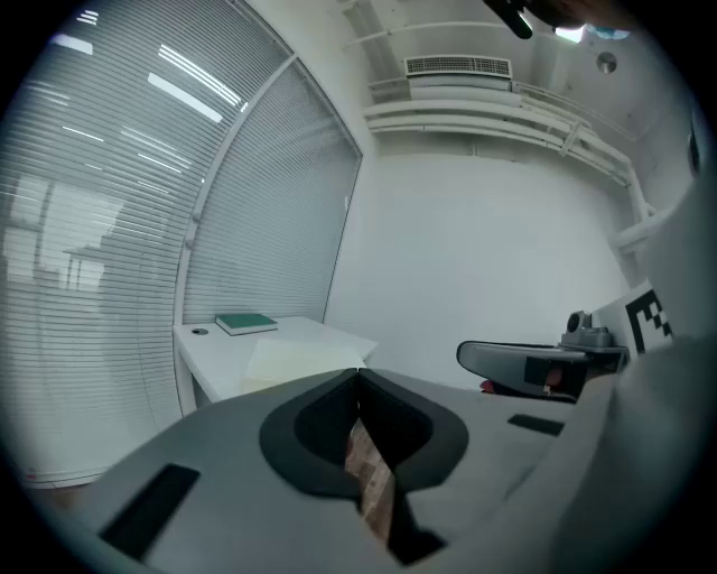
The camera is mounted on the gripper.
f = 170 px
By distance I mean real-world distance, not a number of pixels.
**Tell me how far it is between pixel [261, 385] and pixel [251, 351].**
285 millimetres.

**Pixel [468, 185] closer than 800 millimetres to the lens? Reply YES or NO.**
NO.

**Give an estimate of the distance between pixel [472, 158] and pixel [329, 330].**
2113 millimetres.

**Which is farther away in this picture, pixel [261, 385] or pixel [501, 278]?**
Pixel [501, 278].

**Tell me which of pixel [472, 158] and pixel [329, 330] is more distant from the lens.**
Pixel [472, 158].

**Pixel [251, 351] or pixel [457, 209]: which one is nearer the camera?**
Pixel [251, 351].

**How far off is pixel [468, 185] from pixel [501, 278]?**
924 millimetres.

